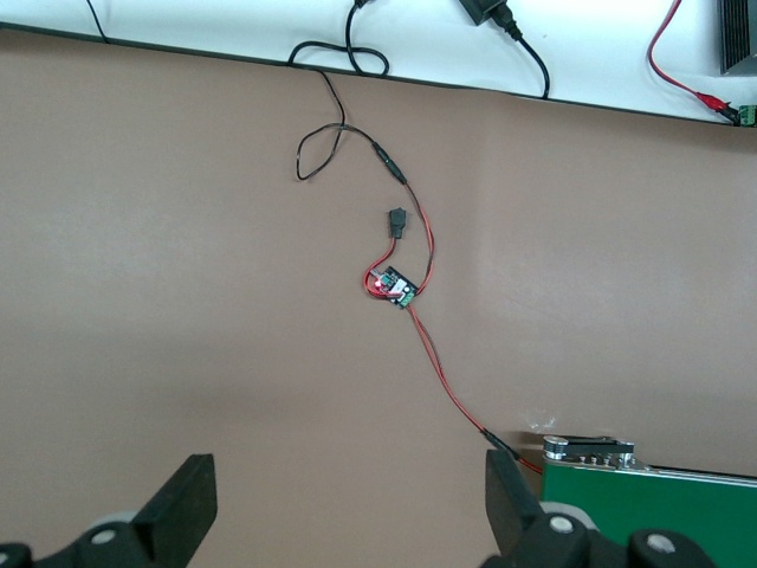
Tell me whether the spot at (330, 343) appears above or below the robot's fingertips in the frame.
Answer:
Above.
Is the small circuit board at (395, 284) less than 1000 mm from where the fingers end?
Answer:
Yes.
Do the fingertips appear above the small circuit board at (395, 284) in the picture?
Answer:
No.
